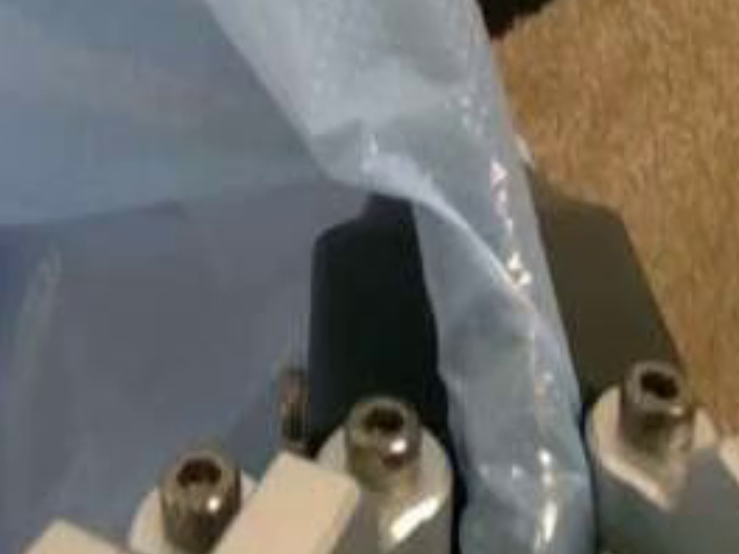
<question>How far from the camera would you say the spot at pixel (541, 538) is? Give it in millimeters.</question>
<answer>I'd estimate 91 millimeters.</answer>
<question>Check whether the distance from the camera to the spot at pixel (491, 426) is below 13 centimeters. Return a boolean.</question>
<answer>True</answer>
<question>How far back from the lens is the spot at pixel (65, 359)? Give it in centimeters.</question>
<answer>About 17.8 centimeters.</answer>
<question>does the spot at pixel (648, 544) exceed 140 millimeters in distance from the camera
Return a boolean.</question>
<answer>False</answer>
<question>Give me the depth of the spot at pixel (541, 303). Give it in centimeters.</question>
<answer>About 9.7 centimeters from the camera.</answer>
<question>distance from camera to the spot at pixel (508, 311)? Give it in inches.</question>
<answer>Roughly 3.8 inches from the viewpoint.</answer>
